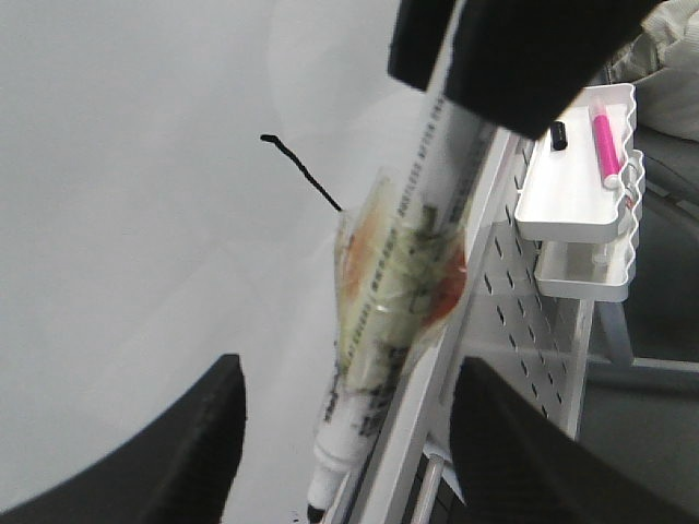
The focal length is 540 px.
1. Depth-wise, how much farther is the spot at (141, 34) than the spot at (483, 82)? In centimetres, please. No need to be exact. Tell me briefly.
11 centimeters behind.
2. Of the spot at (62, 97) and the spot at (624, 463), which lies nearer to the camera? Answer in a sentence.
The nearer one is the spot at (62, 97).
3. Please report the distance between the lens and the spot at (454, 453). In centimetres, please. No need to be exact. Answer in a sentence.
I'd estimate 11 centimeters.
